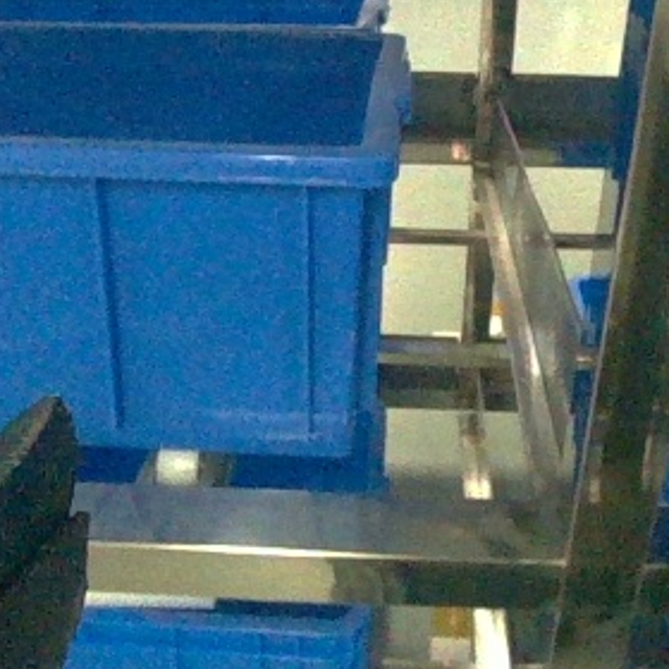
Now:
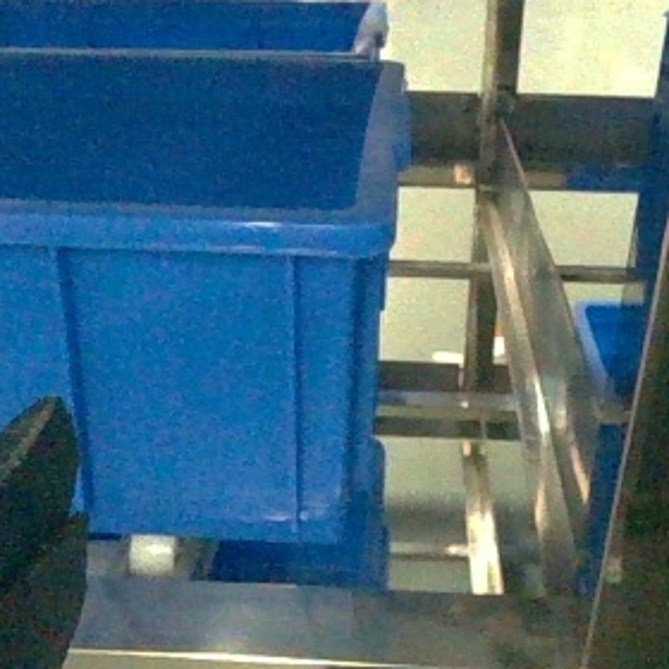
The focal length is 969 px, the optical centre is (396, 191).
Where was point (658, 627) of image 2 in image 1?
[632, 517]
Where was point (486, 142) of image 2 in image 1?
[482, 119]
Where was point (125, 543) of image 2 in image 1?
[153, 458]
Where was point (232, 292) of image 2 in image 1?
[252, 221]
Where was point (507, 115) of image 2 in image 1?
[503, 95]
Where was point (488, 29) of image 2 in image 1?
[484, 17]
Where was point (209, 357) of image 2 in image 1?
[230, 281]
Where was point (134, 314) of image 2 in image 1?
[164, 242]
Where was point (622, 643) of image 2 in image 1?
[600, 534]
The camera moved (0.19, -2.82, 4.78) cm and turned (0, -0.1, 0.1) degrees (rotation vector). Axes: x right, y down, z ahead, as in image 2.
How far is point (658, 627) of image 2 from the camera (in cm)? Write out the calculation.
In image 1: (632, 517)
Lens distortion: small
With the camera's turn undone = (632, 517) rotated by (0, 0.1, -0.1) degrees = (634, 517)
Parallax in y = 517 - 627 = -110 px
Pixels from centre = 517 - 191 = 326 px
Depth = (focal length * move down - pixels from centre * move ahead) / parallax = (969 * (-2.82) - 326 * 4.78) / (-110) = (-2732.58 - 1558.28) / (-110) = -4290.86 / (-110) = 39.0 cm
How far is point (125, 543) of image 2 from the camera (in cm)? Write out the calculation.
In image 1: (153, 458)
Lens distortion: small
With the camera's turn undone = (153, 458) rotated by (0, 0.1, -0.1) degrees = (155, 458)
Parallax in y = 458 - 543 = -85 px
Pixels from centre = 458 - 191 = 267 px
Depth = (focal length * move down - pixels from centre * move ahead) / parallax = (969 * (-2.82) - 267 * 4.78) / (-85) = (-2732.58 - 1276.26) / (-85) = -4008.84 / (-85) = 47.2 cm
